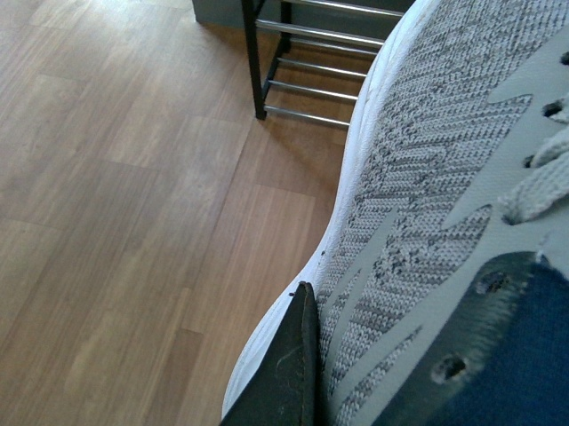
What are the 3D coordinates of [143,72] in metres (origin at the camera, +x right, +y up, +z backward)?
(-0.338, 0.351, -0.847)

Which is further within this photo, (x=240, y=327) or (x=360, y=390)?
(x=240, y=327)

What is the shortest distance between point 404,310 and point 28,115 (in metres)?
0.98

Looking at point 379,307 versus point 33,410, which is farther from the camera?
point 33,410

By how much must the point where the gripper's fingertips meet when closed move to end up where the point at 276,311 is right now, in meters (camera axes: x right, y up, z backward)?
(-0.011, -0.011, -0.022)

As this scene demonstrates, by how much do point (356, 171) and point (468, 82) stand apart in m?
0.04

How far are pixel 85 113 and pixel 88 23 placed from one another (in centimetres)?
31.6

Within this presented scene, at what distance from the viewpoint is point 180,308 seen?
0.61 m

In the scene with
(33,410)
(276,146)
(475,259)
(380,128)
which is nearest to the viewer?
(475,259)

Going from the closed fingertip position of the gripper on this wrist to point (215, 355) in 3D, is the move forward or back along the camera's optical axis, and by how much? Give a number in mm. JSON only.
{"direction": "forward", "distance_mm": 479}

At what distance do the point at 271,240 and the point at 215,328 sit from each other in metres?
0.18

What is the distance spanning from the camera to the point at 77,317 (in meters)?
0.61

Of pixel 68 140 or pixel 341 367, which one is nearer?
pixel 341 367

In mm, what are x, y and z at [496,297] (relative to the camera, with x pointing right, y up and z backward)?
(31, -12, -51)

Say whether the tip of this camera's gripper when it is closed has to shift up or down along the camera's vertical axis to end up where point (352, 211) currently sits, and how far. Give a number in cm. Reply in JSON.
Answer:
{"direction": "up", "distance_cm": 2.3}

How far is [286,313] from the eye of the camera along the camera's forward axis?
87mm

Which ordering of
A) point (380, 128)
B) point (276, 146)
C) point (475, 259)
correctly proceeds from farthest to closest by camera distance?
1. point (276, 146)
2. point (380, 128)
3. point (475, 259)

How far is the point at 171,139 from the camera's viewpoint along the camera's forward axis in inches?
30.00

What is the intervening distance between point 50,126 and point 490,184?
3.068 ft

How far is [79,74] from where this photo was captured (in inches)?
33.47

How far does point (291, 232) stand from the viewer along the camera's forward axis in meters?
0.67

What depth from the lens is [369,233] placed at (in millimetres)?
88

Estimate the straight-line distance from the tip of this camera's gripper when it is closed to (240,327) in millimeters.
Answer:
530

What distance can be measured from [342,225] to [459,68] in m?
0.05

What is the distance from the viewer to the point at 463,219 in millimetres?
67

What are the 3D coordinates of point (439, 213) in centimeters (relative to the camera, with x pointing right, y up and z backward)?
(3.2, 0.1, -7.2)

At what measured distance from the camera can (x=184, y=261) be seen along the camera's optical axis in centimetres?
65.0
